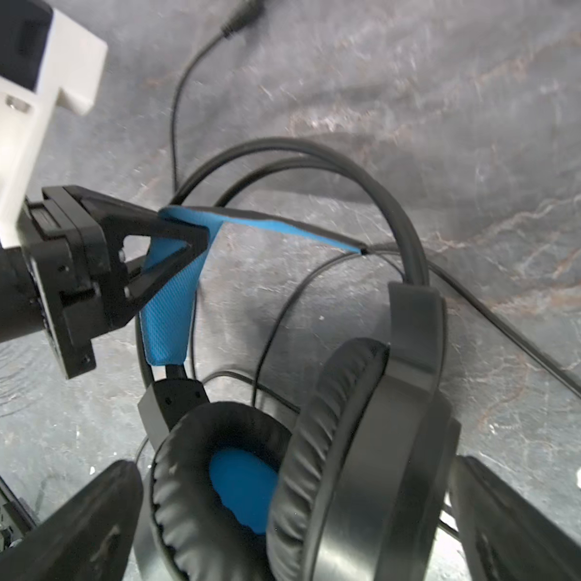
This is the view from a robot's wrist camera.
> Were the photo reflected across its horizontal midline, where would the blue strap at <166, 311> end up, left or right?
left
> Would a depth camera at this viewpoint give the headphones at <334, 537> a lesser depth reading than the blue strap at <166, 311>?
yes
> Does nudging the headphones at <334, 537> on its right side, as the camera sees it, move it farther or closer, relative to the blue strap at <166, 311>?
closer
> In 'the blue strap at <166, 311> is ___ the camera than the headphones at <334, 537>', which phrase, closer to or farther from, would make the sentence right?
farther from
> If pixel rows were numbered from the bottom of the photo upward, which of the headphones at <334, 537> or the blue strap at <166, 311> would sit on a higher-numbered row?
the blue strap
